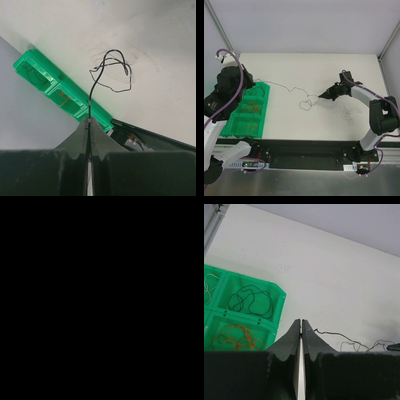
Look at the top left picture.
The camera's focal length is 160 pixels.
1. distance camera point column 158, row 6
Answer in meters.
0.121 metres.
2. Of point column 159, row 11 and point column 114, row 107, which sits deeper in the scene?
Point column 114, row 107.
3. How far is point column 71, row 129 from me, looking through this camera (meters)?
0.859 metres.
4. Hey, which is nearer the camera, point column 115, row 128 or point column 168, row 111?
Point column 168, row 111.
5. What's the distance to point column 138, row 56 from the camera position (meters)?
0.187 metres.
